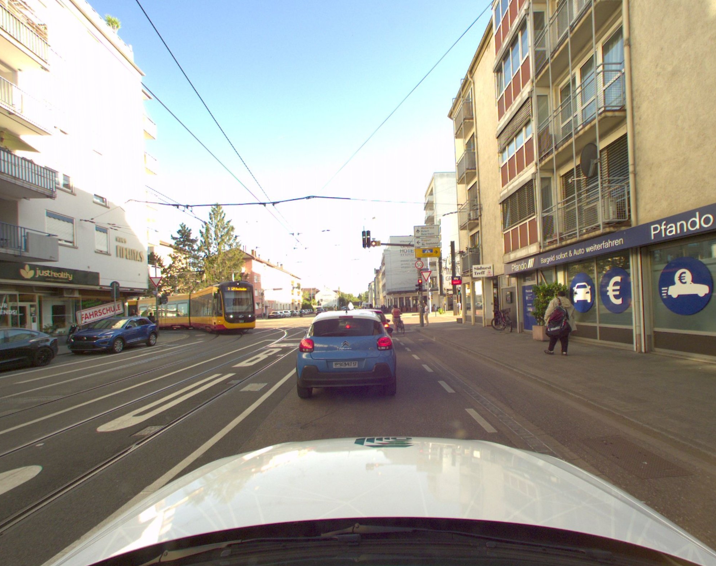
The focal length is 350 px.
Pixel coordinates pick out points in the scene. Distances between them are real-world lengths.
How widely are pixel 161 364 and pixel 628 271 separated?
13.0 metres

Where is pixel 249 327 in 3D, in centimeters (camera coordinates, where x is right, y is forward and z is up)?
(-698, 2327, -292)

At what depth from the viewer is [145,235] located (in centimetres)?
2543

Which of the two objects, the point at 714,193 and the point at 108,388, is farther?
the point at 108,388

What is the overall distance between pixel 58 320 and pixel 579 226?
25339mm

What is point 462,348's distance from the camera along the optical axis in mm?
11132

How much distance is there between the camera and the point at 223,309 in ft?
75.1

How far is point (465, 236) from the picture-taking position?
2193 centimetres

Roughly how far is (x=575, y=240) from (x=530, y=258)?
2.89 metres

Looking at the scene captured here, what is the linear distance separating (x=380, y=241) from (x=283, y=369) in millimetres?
15994

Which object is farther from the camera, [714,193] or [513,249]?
[513,249]

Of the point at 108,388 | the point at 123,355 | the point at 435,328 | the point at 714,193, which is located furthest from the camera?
the point at 435,328

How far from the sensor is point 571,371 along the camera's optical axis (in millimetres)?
6454

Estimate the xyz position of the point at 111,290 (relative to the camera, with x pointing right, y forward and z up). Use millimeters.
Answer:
(-14512, 21711, -487)

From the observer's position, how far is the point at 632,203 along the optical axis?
8006 millimetres

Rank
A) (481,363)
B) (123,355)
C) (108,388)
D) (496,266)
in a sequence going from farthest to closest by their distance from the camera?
(496,266)
(123,355)
(481,363)
(108,388)

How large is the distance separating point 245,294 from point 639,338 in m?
21.5

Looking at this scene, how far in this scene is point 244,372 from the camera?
8601mm

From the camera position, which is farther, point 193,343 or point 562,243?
point 193,343

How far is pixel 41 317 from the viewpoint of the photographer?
62.5 feet

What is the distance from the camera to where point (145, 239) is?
997 inches

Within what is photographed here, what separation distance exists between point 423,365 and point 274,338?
11.5 m

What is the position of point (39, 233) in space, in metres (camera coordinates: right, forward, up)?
(-14.68, 17.38, 2.22)
